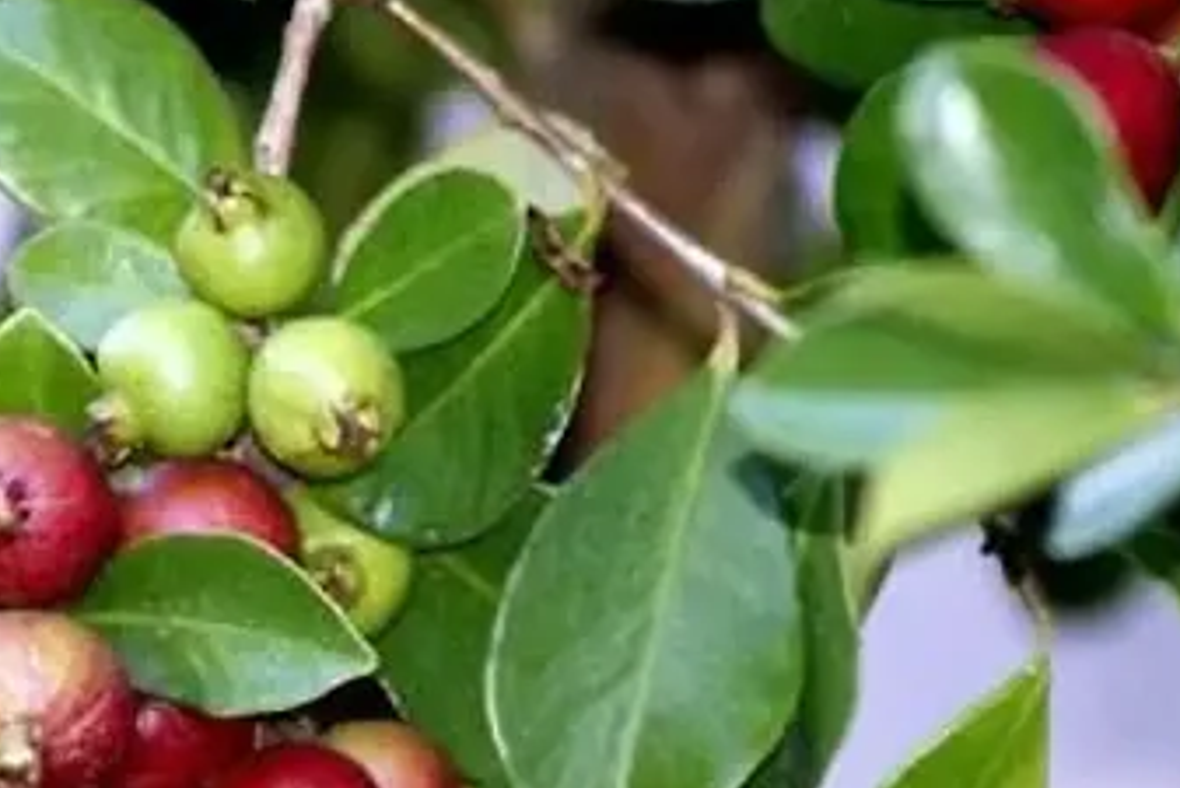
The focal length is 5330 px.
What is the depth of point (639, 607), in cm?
70.8
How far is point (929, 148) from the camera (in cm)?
57.8
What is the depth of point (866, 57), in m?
0.79
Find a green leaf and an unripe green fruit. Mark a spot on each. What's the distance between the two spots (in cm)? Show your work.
Green leaf: at (649, 639), depth ≈ 70.5 cm
Unripe green fruit: at (323, 397), depth ≈ 69.5 cm
Difference across the image ≈ 5.3 cm
Depth difference = 70.5 - 69.5 = 1.0 cm
Total distance = √(difference across the image² + depth difference²) = √(5.3² + 1.0²) = 5.4 cm
